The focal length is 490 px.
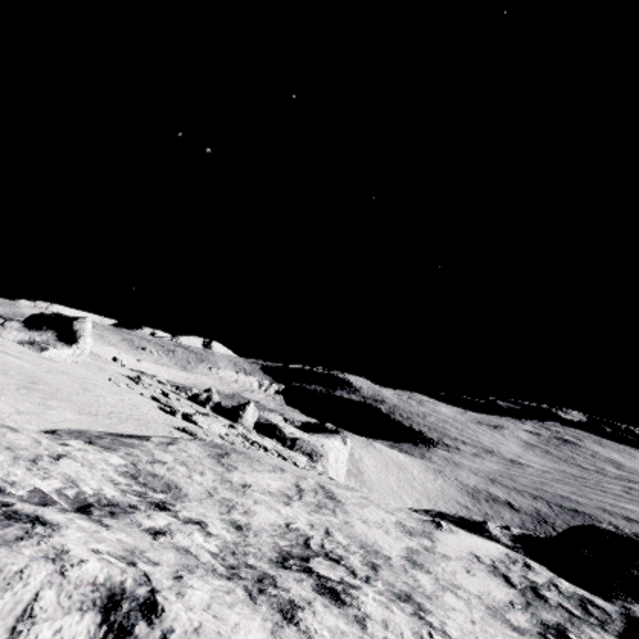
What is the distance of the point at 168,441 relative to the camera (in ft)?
39.7

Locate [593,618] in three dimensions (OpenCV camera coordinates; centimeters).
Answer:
(573, 629, 899)

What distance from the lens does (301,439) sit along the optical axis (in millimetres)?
52063

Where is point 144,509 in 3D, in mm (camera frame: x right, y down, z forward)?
(-2490, 2802, 7005)

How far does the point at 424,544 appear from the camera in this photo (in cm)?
1030

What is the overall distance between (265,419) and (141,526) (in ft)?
156

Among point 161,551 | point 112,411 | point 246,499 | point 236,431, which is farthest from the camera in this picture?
point 236,431

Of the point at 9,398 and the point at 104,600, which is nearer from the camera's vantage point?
the point at 104,600

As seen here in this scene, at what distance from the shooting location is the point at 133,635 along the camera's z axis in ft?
11.9

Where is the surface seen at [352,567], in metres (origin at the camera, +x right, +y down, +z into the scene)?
(0.56, 4.23, 7.72)

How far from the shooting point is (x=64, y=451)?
26.1ft

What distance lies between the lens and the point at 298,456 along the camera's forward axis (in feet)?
109

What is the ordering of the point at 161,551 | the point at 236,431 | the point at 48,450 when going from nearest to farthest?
the point at 161,551, the point at 48,450, the point at 236,431

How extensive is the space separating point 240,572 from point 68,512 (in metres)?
2.12

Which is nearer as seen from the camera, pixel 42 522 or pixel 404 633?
pixel 42 522

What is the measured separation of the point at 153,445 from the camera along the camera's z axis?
11.2 meters

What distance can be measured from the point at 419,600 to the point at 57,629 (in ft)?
18.9

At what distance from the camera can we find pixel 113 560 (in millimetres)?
4496

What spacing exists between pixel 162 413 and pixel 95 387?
311 cm

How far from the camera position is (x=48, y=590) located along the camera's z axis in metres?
3.74

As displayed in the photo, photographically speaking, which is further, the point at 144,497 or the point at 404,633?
the point at 144,497

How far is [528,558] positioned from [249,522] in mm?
8362

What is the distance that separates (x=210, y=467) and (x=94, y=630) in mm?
7366
